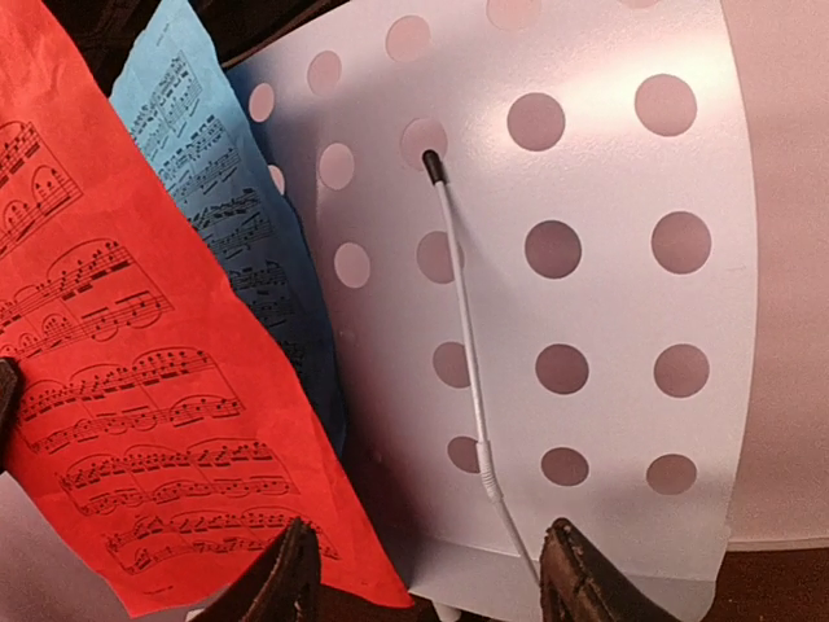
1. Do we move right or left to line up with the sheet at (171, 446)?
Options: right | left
left
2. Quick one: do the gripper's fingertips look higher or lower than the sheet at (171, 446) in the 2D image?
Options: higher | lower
lower
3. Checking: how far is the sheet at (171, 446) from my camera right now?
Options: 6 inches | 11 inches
6 inches
